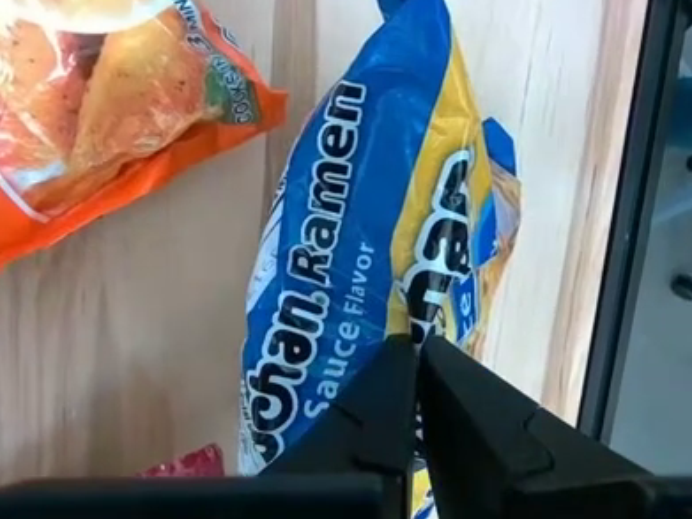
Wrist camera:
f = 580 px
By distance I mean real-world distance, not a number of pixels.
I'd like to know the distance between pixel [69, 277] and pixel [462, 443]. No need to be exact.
about 12 cm
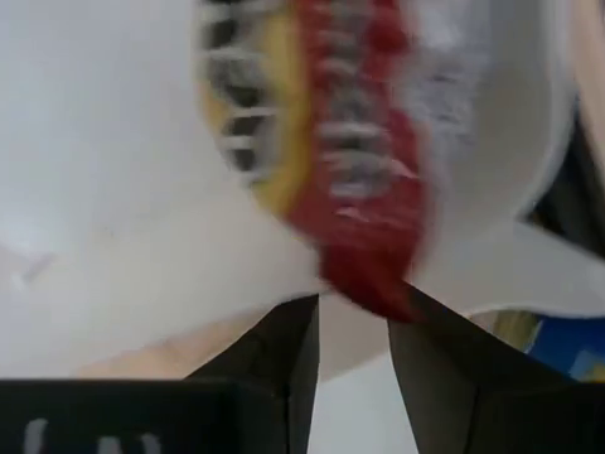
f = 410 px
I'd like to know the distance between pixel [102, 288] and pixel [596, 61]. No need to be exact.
about 19 cm
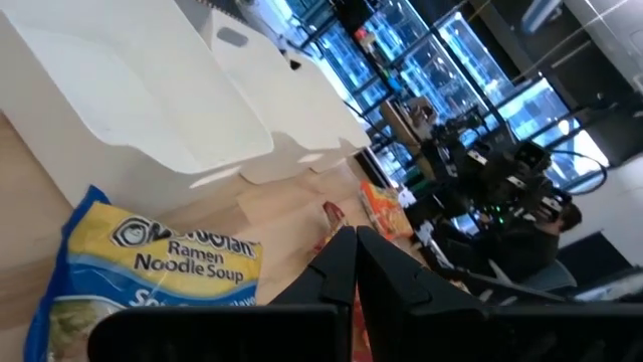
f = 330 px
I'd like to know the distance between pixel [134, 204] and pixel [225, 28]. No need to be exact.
about 29 cm
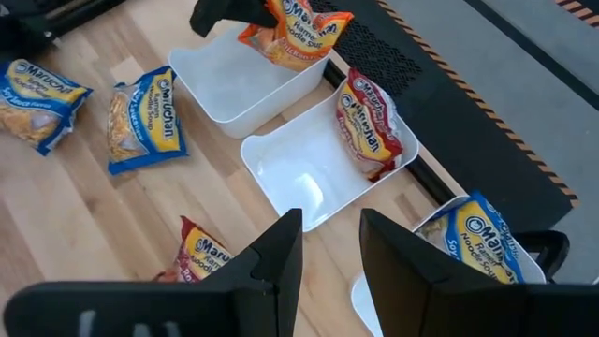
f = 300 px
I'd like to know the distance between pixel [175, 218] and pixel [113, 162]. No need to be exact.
about 12 cm
